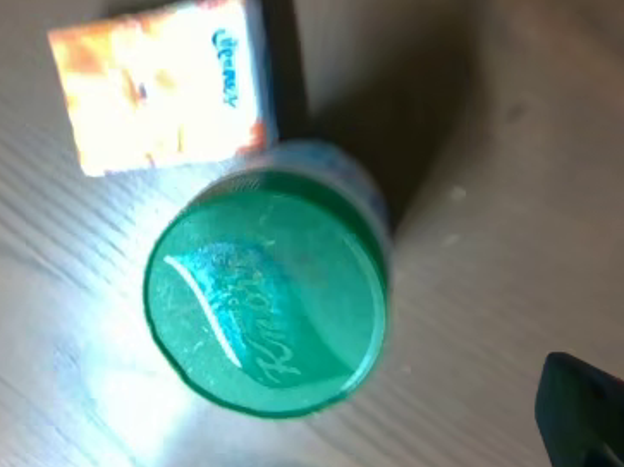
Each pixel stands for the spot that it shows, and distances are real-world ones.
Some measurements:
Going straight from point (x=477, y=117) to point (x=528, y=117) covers 1.7 cm.
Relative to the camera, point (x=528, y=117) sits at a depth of 20.3 cm.
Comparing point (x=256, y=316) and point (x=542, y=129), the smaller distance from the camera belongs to point (x=256, y=316).
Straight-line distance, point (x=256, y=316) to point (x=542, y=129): 12.5 cm.
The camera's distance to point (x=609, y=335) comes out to 22.5 cm.
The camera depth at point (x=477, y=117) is 20.5 cm.
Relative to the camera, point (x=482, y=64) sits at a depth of 19.9 cm.
